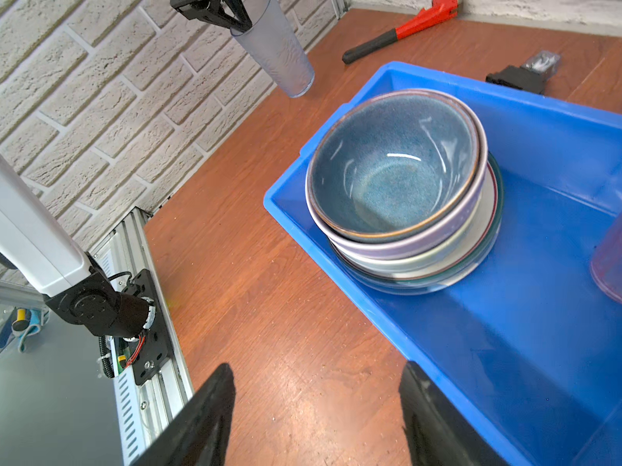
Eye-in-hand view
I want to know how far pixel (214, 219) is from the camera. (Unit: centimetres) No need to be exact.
52 centimetres
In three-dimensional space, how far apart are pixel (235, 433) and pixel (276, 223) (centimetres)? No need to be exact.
27 centimetres
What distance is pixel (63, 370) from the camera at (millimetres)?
521 millimetres
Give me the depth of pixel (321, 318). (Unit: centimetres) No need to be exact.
34 centimetres
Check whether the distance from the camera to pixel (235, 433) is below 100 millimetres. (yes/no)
no
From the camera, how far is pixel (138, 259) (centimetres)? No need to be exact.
57 centimetres
